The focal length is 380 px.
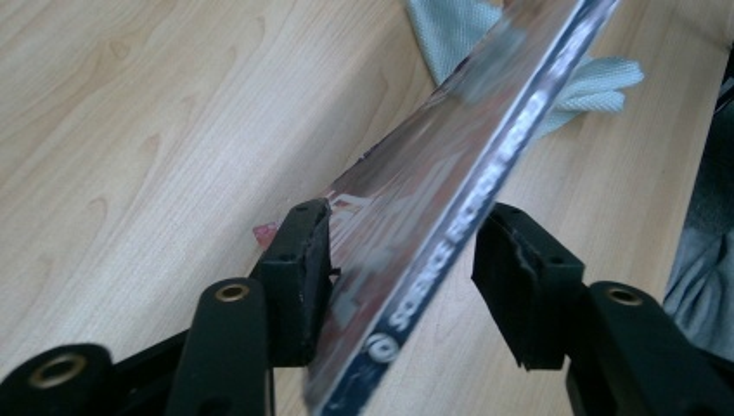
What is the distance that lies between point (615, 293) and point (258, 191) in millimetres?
212

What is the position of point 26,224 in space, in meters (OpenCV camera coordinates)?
(-0.196, 0.009, 0.215)

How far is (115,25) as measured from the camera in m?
0.26

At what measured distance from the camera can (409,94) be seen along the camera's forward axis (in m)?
0.28

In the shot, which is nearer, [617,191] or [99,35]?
[99,35]

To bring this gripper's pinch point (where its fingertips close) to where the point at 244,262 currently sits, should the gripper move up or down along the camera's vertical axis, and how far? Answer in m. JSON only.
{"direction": "down", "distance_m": 0.025}

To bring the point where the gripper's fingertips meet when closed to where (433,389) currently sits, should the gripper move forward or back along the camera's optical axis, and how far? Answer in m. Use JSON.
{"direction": "forward", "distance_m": 0.116}

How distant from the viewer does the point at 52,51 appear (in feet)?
0.80

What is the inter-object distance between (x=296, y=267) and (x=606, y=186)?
0.30m

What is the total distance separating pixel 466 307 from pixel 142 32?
291 mm

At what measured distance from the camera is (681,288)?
335mm

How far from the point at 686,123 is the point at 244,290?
0.40 meters

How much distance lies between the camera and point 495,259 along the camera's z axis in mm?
91

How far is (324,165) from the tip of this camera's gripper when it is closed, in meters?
0.15

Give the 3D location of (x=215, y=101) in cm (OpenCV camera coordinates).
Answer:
(-10.4, -7.3, 25.5)

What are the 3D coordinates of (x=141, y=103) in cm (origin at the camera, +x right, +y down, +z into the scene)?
(-14.9, -7.0, 24.5)

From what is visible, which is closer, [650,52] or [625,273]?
[625,273]

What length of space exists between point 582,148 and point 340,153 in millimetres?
194

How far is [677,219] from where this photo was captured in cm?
29.5

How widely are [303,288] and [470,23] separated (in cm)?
30.2

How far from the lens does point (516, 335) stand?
3.15 inches

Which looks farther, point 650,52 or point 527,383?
point 650,52

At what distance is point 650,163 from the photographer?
0.31 m

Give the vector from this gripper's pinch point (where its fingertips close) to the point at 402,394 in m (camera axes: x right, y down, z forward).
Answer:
(0.011, 0.104, 0.112)

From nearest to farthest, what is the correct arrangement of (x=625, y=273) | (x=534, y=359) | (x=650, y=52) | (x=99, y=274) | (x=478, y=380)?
1. (x=534, y=359)
2. (x=99, y=274)
3. (x=478, y=380)
4. (x=625, y=273)
5. (x=650, y=52)

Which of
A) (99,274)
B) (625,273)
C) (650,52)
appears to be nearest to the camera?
(99,274)

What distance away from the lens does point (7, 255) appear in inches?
8.22
